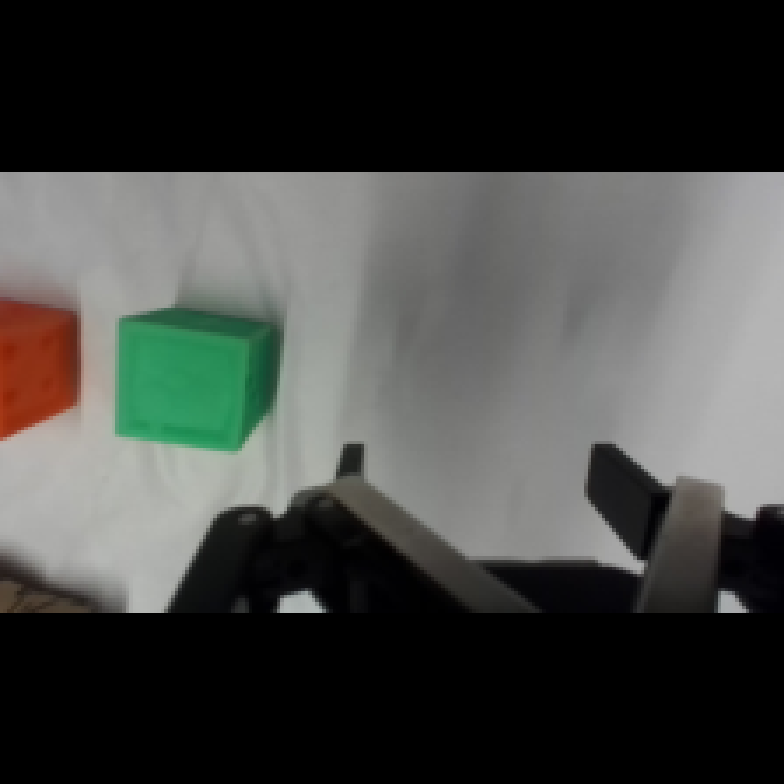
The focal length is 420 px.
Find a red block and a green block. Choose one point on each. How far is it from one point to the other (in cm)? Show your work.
Red block: pixel (40, 348), depth: about 20.1 cm
Green block: pixel (187, 376), depth: about 18.1 cm
Gap in the image plane: about 8.1 cm
Depth gap = 20.1 - 18.1 = 2.0 cm
Straight-line distance = sqrt(gap in the image plane^2 + depth gap^2) = sqrt(8.1^2 + 2.0^2) = 8.3 cm
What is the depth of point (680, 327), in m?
0.24
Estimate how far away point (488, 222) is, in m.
0.22
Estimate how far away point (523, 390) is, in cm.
24.2
